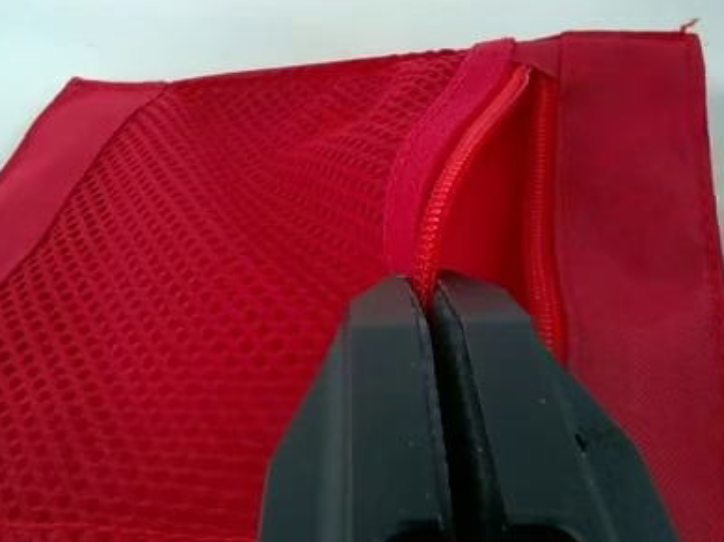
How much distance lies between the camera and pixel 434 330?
0.272 feet

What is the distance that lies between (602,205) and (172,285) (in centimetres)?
8.5

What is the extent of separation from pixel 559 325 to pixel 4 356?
10.6 centimetres

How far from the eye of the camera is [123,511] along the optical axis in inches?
4.55

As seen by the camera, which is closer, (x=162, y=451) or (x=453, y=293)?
(x=453, y=293)

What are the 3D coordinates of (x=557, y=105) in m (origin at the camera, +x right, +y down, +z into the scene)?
(0.040, -0.034, 0.147)

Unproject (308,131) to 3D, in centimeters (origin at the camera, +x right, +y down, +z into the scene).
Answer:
(-1.3, -3.3, 17.2)

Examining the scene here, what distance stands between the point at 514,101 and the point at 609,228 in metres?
0.029

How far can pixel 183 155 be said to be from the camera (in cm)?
17.8

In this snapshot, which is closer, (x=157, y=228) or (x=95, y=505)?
(x=95, y=505)

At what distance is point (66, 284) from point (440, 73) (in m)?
0.092

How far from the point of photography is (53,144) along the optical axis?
198 mm

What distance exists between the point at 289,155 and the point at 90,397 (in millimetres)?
67

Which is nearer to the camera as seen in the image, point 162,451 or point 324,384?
point 324,384

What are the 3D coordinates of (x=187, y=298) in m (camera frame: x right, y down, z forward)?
(-0.034, 0.005, 0.144)

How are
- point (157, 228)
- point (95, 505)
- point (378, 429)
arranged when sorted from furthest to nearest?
point (157, 228) > point (95, 505) > point (378, 429)

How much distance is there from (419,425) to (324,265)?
7.2 centimetres

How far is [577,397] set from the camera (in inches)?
2.78

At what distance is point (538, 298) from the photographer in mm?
123

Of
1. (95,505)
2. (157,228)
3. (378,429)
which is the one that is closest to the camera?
(378,429)

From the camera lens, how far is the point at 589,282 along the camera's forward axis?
12.6 centimetres

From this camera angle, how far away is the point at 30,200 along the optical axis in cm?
18.2

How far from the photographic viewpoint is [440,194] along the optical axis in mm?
112
